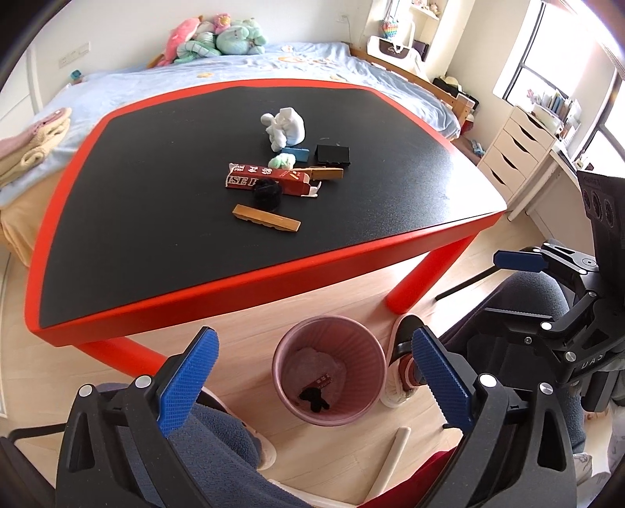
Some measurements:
Input: Between the red-edged black table at x=195, y=289 and the blue sheet at x=234, y=67, how far is it in cm?
Output: roughly 104 centimetres
Input: Can you tell how much farther the camera is from the green-white wad at x=283, y=160 than from the red-edged black table at x=195, y=289 in cm?
Output: roughly 7 centimetres
Input: From where this photo was taken, how far away is the black clip at x=332, y=154 in cm?
Output: roughly 26 centimetres
Input: Estimate depth: the blue sheet at x=234, y=67. In cm, please.
Output: roughly 71 centimetres
Input: What's the distance to the pink bin at x=330, y=369 from the camera position in cm?
Output: roughly 56 centimetres
Input: Who's closer to the camera, the black crumpled wad at x=266, y=194 or the point at x=166, y=318?
Output: the point at x=166, y=318
Input: distance from camera to the point at x=368, y=399 in cm?
Output: roughly 38 centimetres
Input: which one closer to camera, the point at x=286, y=457 or the point at x=318, y=212?
Output: the point at x=318, y=212
